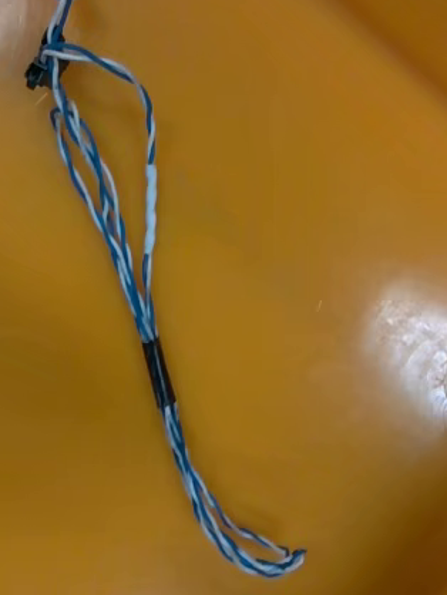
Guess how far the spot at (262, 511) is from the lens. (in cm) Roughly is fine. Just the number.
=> 17
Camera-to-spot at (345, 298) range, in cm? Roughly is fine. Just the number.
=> 16
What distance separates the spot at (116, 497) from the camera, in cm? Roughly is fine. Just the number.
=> 16
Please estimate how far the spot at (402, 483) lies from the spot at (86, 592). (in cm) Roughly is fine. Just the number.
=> 10
